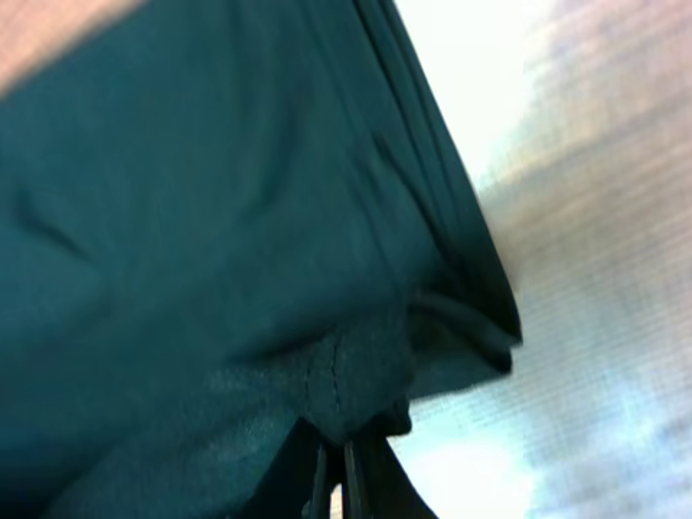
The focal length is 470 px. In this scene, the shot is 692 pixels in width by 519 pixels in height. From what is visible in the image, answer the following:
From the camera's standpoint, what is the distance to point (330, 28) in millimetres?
153

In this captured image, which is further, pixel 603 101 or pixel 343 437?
pixel 603 101

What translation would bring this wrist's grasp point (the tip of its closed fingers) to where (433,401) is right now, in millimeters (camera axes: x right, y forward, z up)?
(34, 78, -18)

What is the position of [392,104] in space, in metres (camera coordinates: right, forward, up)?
(0.015, 0.154, 0.051)

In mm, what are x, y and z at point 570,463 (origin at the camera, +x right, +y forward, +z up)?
(78, 165, -72)

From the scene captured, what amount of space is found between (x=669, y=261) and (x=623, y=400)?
0.048 m

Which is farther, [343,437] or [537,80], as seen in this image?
[537,80]

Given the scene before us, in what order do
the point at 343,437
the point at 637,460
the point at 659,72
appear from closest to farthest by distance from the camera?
the point at 343,437 → the point at 659,72 → the point at 637,460

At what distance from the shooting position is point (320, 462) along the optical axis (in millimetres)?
68

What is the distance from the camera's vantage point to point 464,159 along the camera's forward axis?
154 millimetres

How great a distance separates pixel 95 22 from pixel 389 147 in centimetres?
12.7

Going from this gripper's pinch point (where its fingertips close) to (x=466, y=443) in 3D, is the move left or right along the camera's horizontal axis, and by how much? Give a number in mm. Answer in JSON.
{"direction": "right", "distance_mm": 47}

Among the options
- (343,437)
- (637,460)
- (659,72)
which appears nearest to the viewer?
(343,437)

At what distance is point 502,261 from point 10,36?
0.705 ft

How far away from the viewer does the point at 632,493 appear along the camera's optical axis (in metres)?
0.161

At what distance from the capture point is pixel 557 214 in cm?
15.0

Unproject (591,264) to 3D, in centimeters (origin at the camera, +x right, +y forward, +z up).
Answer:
(7.8, 15.1, -0.2)

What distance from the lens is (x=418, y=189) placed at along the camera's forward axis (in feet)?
0.506

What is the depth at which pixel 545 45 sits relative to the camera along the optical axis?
0.466 feet

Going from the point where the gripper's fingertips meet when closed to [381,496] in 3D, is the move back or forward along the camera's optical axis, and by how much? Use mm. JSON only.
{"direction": "back", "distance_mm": 37}

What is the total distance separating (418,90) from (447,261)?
5.7cm

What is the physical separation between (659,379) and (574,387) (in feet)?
0.083

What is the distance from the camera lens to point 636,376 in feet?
0.505

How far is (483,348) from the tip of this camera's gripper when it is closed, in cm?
8.1

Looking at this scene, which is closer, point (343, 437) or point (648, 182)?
point (343, 437)

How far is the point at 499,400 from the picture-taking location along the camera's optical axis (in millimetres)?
167

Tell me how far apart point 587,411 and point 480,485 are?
0.157ft
